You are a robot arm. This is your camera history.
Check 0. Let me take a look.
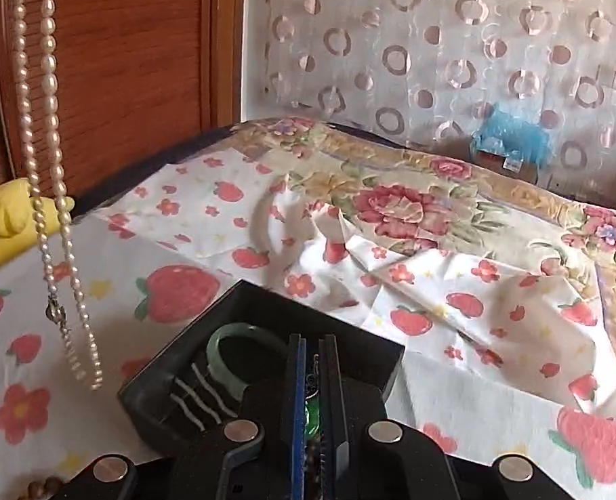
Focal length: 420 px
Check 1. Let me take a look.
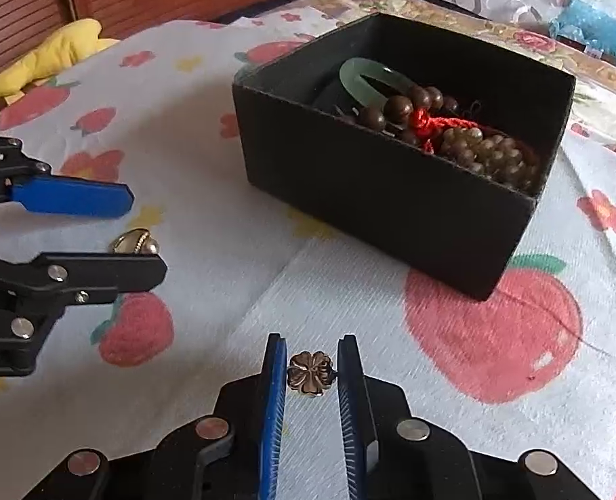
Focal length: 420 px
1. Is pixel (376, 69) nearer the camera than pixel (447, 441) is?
No
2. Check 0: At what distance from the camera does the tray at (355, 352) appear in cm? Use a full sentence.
In camera coordinates, the tray at (355, 352) has a depth of 27 cm.
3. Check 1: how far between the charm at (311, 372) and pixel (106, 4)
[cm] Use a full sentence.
From the charm at (311, 372) to pixel (106, 4) it is 97 cm.
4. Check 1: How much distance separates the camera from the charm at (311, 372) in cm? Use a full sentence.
The camera sees the charm at (311, 372) at a depth of 12 cm.
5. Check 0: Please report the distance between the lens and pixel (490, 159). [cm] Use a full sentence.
Looking through the camera, pixel (490, 159) is about 171 cm away.
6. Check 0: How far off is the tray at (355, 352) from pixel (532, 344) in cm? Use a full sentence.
Pixel (532, 344) and the tray at (355, 352) are 53 cm apart.
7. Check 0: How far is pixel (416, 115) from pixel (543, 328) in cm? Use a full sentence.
Measured in 3D, the distance from pixel (416, 115) to pixel (543, 328) is 154 cm.
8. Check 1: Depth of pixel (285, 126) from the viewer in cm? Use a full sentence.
From the look of it, pixel (285, 126) is 16 cm from the camera.
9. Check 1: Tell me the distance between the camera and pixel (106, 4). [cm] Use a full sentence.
The camera's distance to pixel (106, 4) comes out to 74 cm.
